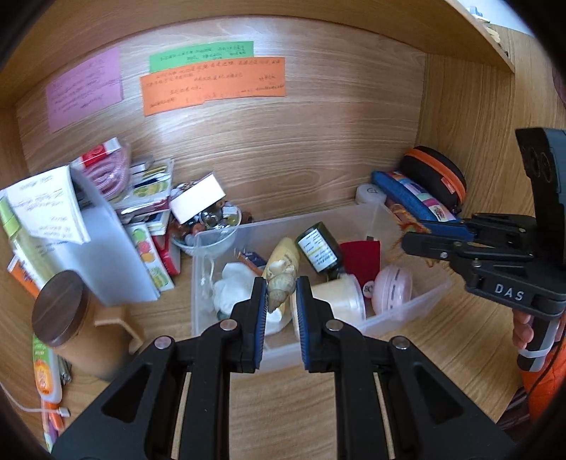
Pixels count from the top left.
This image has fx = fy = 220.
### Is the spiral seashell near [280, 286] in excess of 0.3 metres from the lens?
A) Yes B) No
B

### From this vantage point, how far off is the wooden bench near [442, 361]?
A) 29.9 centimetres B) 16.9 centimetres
B

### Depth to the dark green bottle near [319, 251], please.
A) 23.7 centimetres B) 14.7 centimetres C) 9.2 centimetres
A

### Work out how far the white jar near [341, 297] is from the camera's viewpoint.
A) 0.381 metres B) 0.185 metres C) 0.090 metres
B

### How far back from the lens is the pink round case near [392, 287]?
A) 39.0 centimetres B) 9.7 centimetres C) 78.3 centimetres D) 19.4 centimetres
D

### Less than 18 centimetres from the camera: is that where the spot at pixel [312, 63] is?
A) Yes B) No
B

